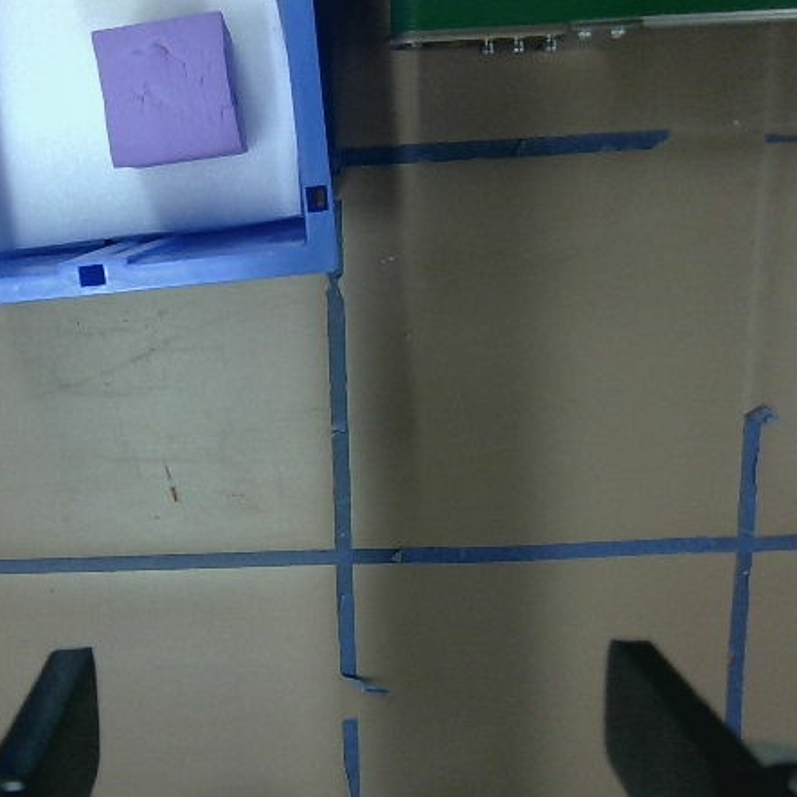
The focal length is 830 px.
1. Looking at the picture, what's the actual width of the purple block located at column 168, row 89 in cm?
I'd put it at 5.8 centimetres.
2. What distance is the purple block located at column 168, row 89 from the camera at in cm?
About 36.9 centimetres.
